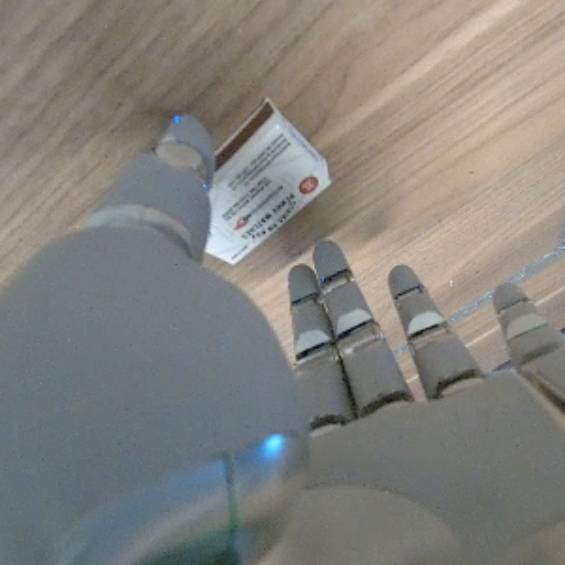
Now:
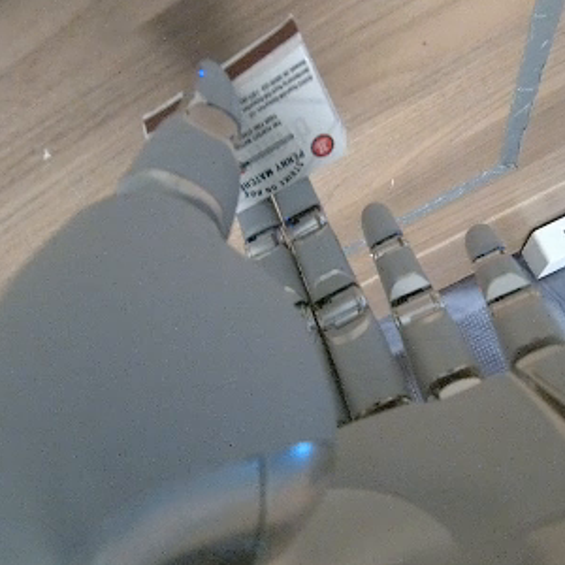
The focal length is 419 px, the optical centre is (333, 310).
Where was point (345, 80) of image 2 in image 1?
[398, 213]
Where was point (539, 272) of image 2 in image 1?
out of view
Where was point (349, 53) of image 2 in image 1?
[401, 194]
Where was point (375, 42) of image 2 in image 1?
[424, 182]
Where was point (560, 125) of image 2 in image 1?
out of view
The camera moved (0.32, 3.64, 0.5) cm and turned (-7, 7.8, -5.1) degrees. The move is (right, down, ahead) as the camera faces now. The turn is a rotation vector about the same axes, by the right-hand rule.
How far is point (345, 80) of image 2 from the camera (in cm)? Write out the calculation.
In image 1: (398, 213)
Lens distortion: small, but non-square pixels can throw off triangulation
Depth ≈ 21.2 cm
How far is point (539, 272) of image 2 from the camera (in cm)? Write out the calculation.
In image 1: out of view, so can't triangulate
Depth ≈ 57.6 cm
